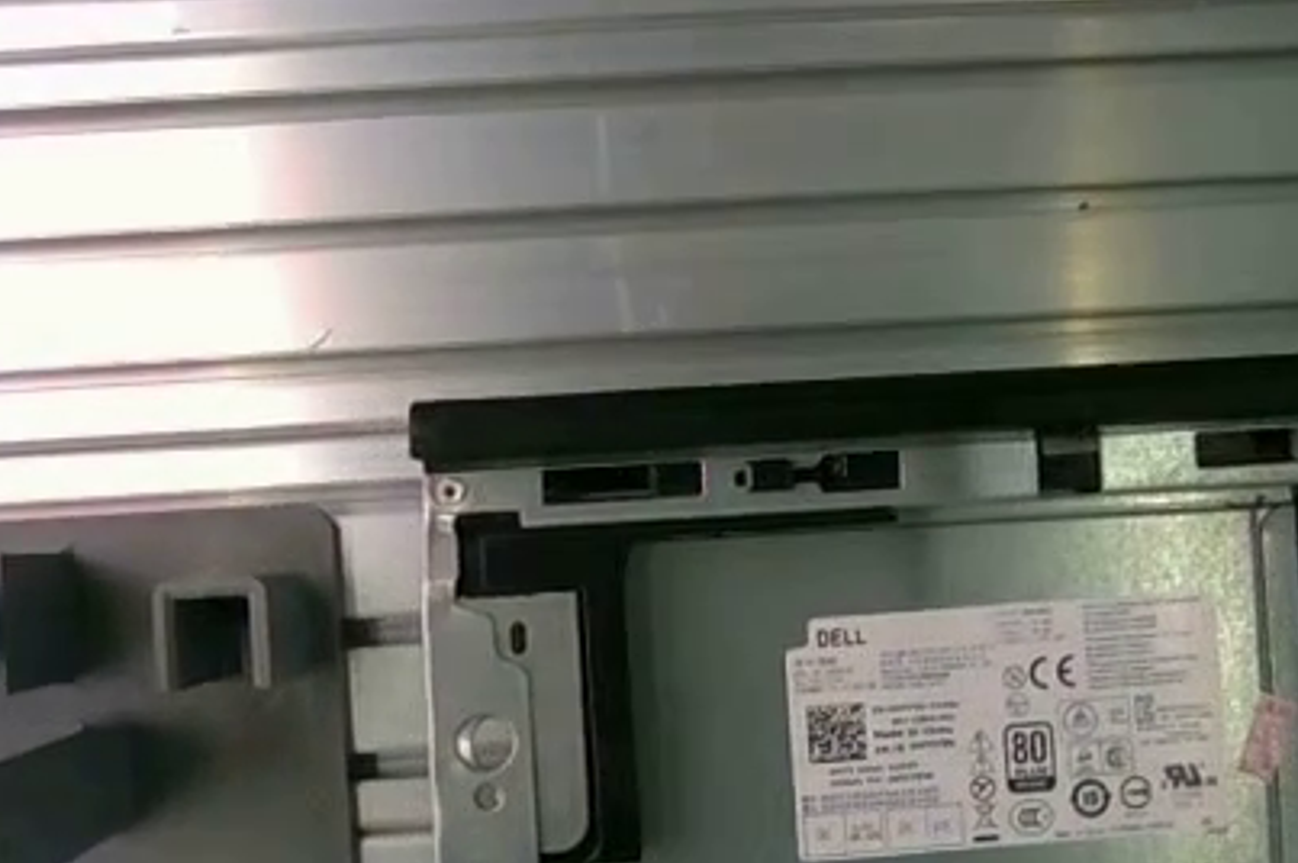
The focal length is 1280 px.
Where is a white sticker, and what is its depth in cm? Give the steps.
Position in the image: (1061, 719)
Edge pixels: (794, 742), (1225, 709)
Size in the image = sqrt((1225 - 794)^2 + (742 - 709)^2) = 432 px
Physical size ≈ 7.7 cm
Depth = focal length * physical size / size in the image = 1280 * 7.7 / 432 = 22.8 cm
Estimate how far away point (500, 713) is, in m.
0.210
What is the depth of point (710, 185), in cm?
38.4
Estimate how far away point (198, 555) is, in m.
0.375
